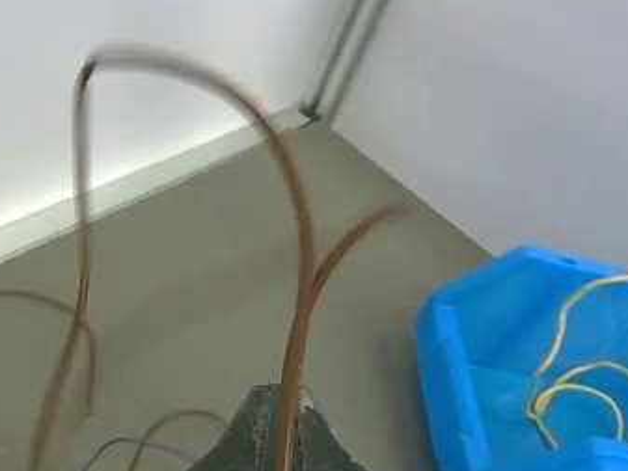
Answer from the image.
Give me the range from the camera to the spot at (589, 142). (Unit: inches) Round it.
about 24 inches
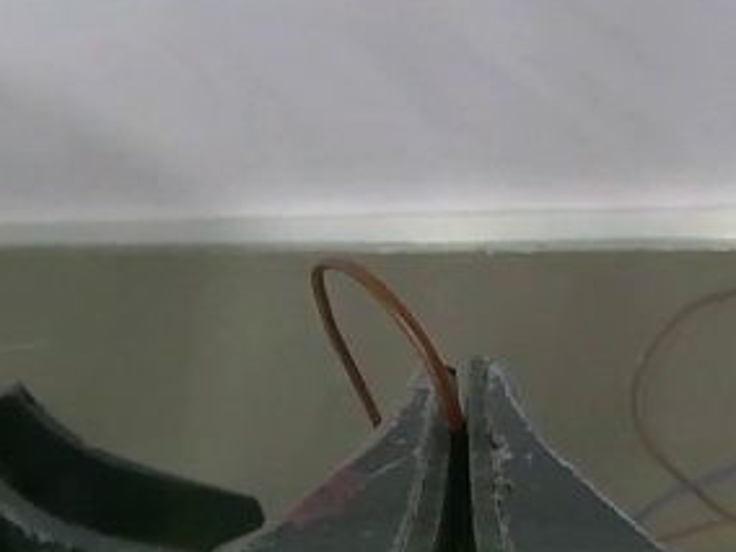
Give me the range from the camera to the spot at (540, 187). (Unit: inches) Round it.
about 26 inches
